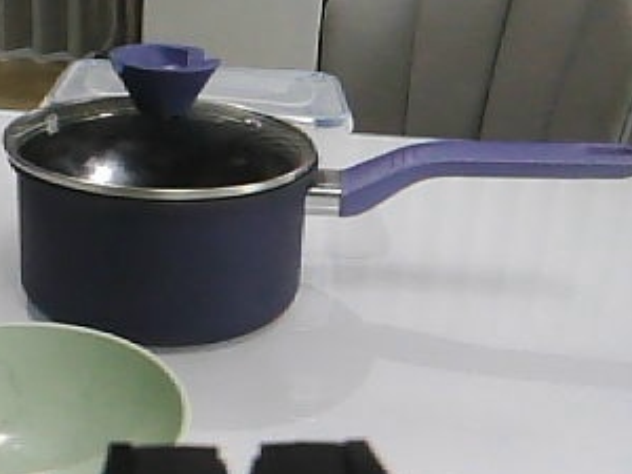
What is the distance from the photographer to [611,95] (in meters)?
1.292

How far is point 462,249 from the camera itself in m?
0.690

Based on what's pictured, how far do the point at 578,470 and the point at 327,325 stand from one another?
16.6 cm

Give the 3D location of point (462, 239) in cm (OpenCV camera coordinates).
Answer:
(9.8, 0.1, 70.6)

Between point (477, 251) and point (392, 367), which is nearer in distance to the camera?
point (392, 367)

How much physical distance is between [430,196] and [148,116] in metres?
0.270

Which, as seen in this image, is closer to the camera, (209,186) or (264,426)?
(264,426)

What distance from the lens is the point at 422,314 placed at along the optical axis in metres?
0.596

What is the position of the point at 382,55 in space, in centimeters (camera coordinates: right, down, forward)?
(9.6, -26.4, 151.8)

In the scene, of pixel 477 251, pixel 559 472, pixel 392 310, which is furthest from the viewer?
pixel 477 251

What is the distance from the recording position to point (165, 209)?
1.648ft

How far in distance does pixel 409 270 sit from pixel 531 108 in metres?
0.865

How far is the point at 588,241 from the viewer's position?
712 millimetres

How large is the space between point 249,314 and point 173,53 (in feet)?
0.524

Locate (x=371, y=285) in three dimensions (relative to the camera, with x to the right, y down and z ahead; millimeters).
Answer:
(34, 29, 630)

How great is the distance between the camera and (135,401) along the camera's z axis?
1.429 feet

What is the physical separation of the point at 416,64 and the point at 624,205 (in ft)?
2.577

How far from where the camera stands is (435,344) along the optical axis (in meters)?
0.563

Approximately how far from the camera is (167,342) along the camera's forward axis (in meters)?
0.535

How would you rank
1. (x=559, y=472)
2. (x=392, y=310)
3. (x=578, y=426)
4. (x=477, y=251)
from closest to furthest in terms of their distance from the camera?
(x=559, y=472), (x=578, y=426), (x=392, y=310), (x=477, y=251)

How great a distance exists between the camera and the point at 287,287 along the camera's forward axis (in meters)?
0.574

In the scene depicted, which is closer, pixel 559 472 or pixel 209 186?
pixel 559 472

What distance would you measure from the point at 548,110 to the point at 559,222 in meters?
0.726
